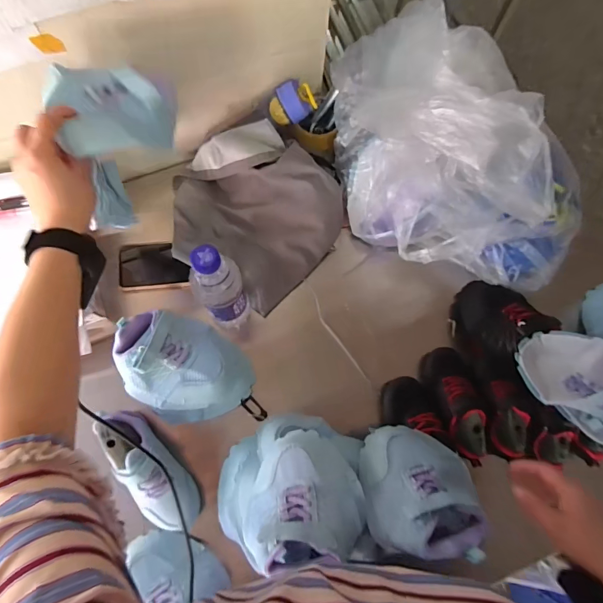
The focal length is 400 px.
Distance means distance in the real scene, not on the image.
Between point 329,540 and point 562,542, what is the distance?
23.4 centimetres

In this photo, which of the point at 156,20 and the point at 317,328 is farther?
the point at 317,328

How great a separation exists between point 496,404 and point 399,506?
0.224 metres

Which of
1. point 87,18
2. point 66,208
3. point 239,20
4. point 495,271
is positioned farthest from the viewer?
point 495,271

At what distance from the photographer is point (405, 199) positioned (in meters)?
0.600

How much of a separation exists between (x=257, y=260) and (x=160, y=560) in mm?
452

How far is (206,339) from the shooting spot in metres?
0.568

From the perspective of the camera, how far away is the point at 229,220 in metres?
0.662

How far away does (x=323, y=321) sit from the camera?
648 millimetres

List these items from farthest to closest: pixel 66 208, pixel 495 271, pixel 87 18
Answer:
1. pixel 495 271
2. pixel 87 18
3. pixel 66 208

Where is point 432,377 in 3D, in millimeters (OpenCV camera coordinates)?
(192, 112, 582)

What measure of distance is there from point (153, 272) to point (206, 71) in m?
0.380

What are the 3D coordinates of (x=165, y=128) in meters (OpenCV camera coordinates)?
(-0.150, -0.189, 0.439)

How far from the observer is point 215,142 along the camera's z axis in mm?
631

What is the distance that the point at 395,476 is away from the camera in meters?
0.454

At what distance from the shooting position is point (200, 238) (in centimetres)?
65.5

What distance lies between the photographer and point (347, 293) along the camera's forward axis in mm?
653

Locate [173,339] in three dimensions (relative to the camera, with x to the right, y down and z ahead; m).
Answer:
(-0.180, 0.053, 0.552)

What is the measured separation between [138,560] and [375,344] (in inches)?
17.65

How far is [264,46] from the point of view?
0.567 metres

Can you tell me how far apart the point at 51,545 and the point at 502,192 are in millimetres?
526

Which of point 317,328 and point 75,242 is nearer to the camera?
point 75,242

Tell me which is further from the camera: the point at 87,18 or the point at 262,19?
the point at 262,19
